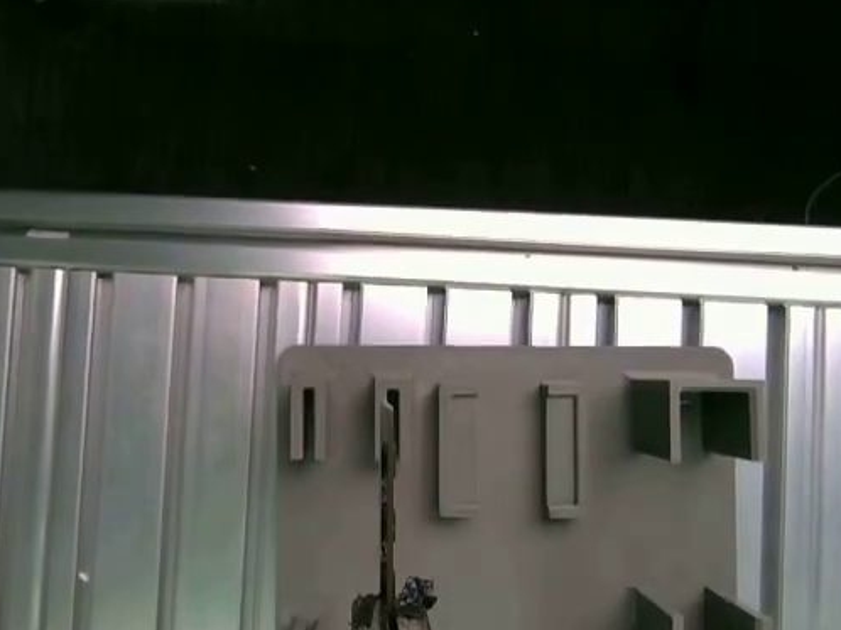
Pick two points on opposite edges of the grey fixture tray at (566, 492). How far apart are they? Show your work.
Physical size ≈ 20.5 cm
Opposite edges: (279, 539), (735, 541)
Apparent size = √((735 − 279)² + (541 − 539)²) = 456 px
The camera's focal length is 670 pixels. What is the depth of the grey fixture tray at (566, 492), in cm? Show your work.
Distance = focal length × physical size ÷ apparent size = 670 × 20.5 ÷ 456 = 30.1 cm
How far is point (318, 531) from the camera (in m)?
0.305
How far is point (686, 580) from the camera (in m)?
0.297
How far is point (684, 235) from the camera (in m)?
0.310
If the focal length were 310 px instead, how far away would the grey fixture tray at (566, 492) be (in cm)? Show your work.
Distance = focal length × physical size ÷ apparent size = 310 × 20.5 ÷ 456 = 13.9 cm
